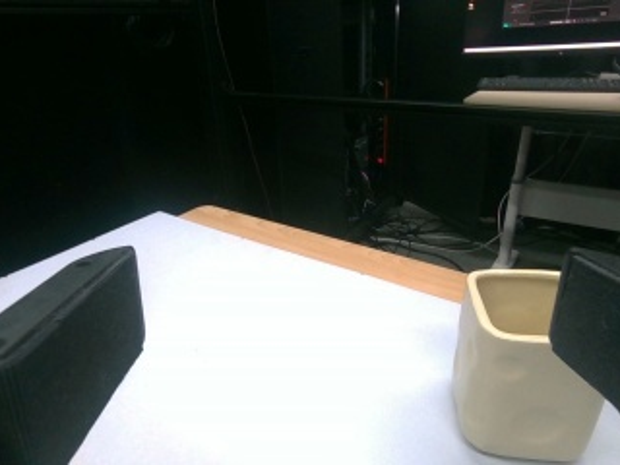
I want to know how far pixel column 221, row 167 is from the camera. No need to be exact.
1.5 m

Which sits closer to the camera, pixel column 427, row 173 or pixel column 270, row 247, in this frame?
pixel column 270, row 247

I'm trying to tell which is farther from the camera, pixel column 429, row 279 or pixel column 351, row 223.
pixel column 351, row 223

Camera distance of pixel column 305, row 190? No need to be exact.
1.6 m

